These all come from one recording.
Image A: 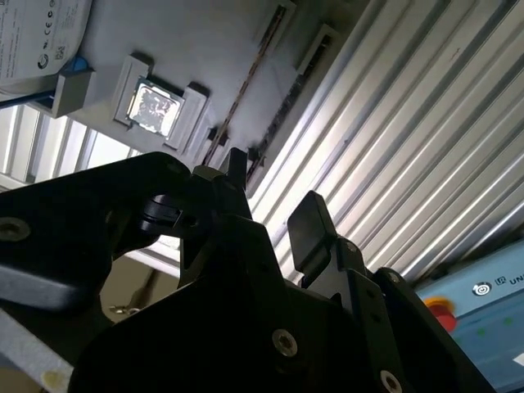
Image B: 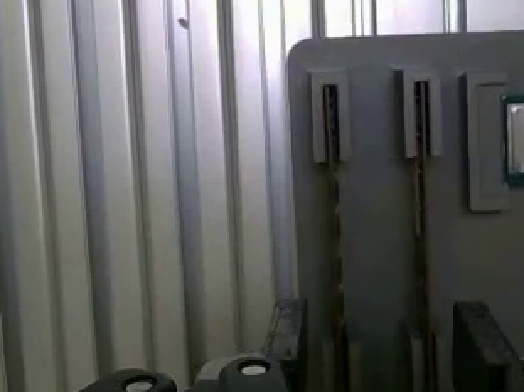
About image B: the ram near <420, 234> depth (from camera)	28.1 cm
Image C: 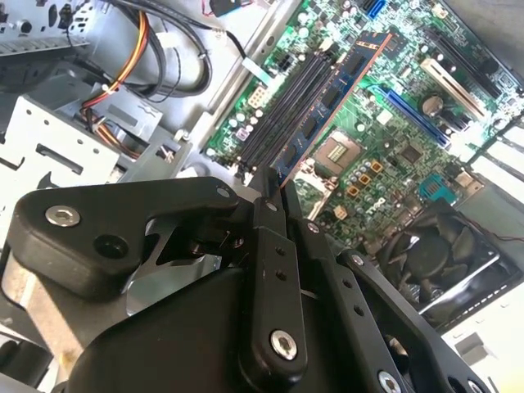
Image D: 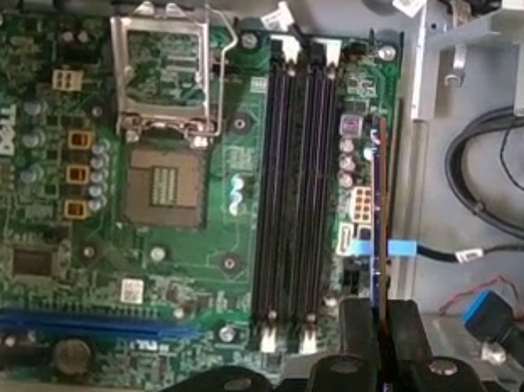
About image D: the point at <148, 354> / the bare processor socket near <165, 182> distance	9.5 cm
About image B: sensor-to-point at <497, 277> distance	28.6 cm
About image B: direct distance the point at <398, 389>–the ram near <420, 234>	7.1 cm
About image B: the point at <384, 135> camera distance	27.6 cm
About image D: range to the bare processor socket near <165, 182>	35.7 cm
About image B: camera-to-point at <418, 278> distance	28.6 cm
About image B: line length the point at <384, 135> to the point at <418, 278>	6.4 cm
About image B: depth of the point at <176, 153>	29.2 cm
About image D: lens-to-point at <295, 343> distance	35.4 cm
